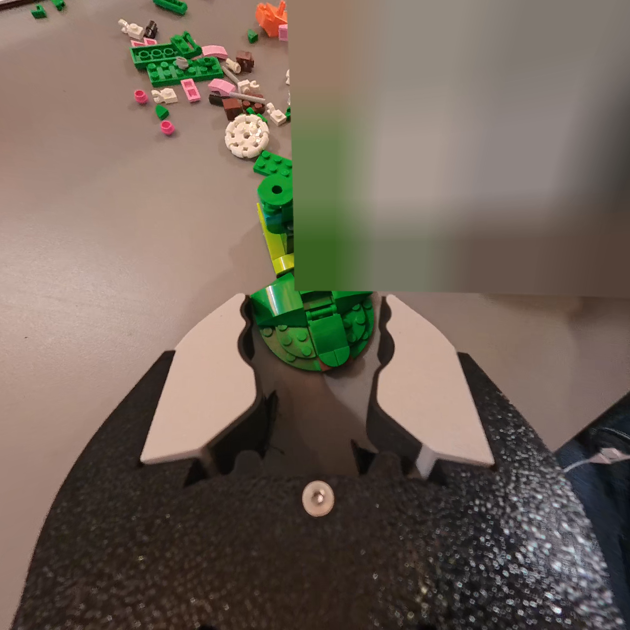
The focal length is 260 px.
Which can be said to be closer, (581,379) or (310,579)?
(310,579)

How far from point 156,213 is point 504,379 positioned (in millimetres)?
220

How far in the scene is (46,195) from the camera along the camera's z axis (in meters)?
0.148

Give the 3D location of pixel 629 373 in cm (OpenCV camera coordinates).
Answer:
(18.8, 3.5, 15.8)

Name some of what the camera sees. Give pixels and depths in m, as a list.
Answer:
- white round gear (246, 136): 0.171 m
- grey counter (102, 238): 0.145 m

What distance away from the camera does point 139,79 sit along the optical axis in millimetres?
178

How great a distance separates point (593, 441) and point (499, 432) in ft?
0.522

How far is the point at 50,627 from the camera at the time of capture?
0.126ft

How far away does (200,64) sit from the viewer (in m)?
0.183

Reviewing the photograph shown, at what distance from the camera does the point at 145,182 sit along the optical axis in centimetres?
15.8

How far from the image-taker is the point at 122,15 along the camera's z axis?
193mm

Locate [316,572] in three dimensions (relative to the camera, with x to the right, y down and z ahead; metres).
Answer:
(0.000, 0.040, 0.041)

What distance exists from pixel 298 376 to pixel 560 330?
0.162m

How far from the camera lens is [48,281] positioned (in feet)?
0.444

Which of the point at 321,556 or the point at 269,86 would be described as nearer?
the point at 321,556

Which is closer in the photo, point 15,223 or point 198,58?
point 15,223

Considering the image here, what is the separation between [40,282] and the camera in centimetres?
13.5

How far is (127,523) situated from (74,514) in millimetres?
11
